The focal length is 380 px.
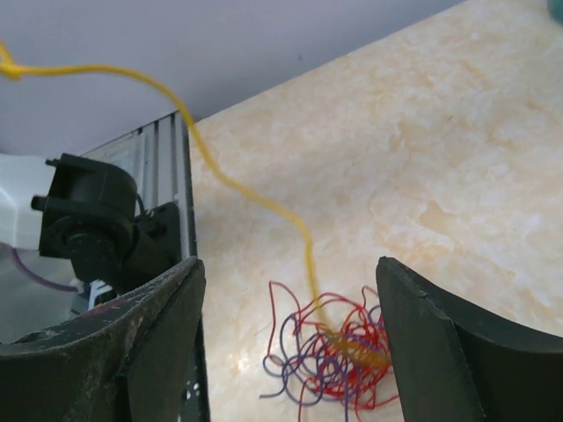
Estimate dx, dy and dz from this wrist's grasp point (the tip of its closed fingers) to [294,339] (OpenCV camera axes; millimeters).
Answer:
(7, 89, 177)

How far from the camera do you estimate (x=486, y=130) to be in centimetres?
38.3

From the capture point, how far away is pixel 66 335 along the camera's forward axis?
0.08 meters

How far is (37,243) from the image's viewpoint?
31.2cm

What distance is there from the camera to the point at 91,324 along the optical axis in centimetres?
8.3

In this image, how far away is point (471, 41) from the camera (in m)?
0.47

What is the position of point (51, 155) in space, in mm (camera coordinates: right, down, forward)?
(-379, -92, 646)

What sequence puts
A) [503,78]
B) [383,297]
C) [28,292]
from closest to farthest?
[383,297], [503,78], [28,292]

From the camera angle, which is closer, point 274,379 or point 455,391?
point 455,391

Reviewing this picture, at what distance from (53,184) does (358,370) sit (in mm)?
283

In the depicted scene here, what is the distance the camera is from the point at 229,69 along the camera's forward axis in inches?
23.44

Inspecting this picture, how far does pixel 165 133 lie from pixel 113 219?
0.32 m

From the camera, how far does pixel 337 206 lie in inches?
15.59

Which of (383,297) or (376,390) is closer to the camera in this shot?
(383,297)

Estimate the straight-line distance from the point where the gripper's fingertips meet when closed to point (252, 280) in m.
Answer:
0.24

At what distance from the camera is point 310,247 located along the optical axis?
0.38 meters

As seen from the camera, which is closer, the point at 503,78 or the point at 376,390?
the point at 376,390

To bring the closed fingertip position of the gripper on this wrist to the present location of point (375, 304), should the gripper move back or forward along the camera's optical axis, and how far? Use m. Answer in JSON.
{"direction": "forward", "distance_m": 0.169}

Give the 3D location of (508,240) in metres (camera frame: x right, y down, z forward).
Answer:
(0.191, 0.025, 0.307)

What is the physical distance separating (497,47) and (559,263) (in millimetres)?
300

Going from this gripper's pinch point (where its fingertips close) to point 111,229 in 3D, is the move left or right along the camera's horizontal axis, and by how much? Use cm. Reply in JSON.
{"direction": "left", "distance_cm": 14.5}

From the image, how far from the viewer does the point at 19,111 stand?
1.912ft

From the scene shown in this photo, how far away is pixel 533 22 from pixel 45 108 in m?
0.69

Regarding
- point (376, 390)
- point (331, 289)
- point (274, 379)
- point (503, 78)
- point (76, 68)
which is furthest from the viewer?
point (76, 68)

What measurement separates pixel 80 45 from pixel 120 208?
334 mm

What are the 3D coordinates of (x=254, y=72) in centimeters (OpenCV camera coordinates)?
(-4.2, -21.9, 60.5)

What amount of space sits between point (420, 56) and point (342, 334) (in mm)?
382
